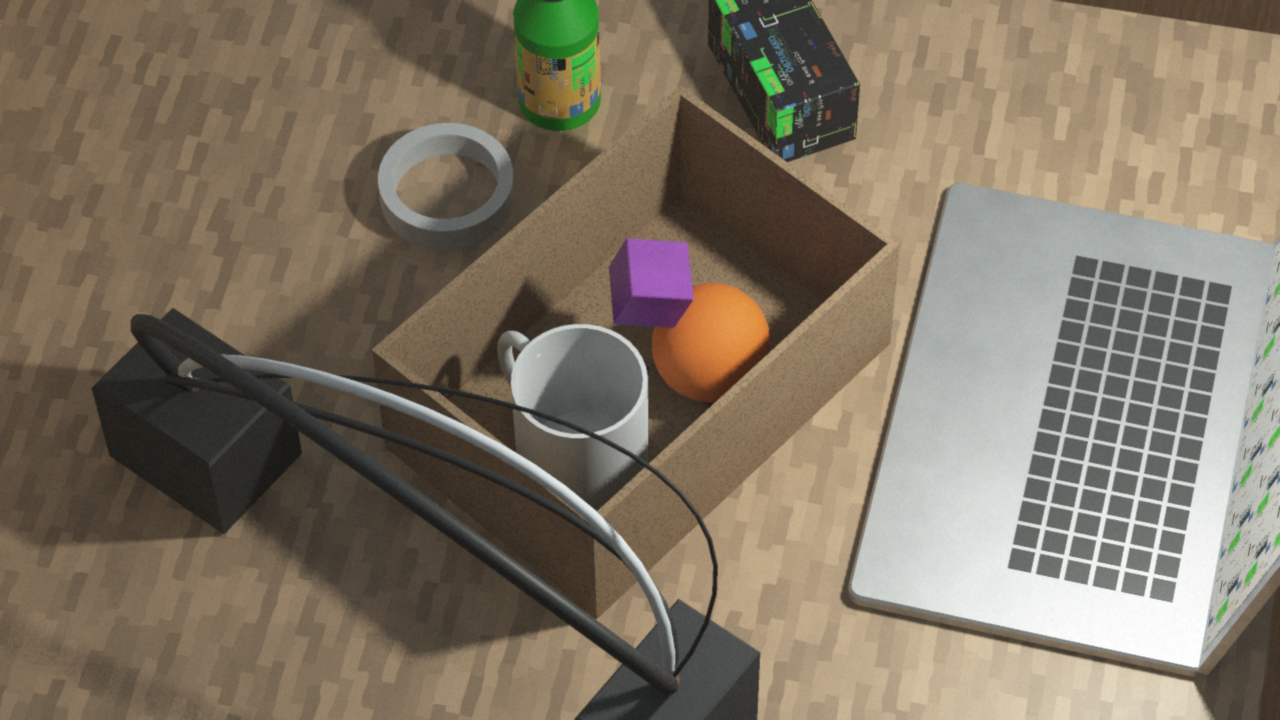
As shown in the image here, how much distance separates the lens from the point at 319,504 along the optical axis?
2.25 meters

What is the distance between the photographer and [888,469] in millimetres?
2246

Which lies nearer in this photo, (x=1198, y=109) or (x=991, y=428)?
(x=991, y=428)

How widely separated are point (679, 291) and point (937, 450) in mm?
214

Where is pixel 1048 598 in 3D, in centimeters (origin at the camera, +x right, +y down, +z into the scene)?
(27.0, 15.8, 218.9)

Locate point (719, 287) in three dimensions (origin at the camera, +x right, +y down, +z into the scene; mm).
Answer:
(54, -49, 2252)

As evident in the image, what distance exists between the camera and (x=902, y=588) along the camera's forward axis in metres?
2.19

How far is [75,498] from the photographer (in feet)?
7.39

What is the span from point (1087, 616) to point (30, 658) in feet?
2.29

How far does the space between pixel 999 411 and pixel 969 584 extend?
13.9 cm

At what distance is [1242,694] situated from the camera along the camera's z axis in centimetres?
216.2

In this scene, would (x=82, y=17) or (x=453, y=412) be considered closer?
(x=453, y=412)

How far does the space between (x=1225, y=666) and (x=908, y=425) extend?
10.66 inches

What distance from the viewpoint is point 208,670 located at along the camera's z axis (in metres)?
2.18

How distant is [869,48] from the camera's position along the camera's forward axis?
2466 millimetres

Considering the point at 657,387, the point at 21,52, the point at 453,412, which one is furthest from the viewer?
the point at 21,52

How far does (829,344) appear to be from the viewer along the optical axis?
2.23 metres
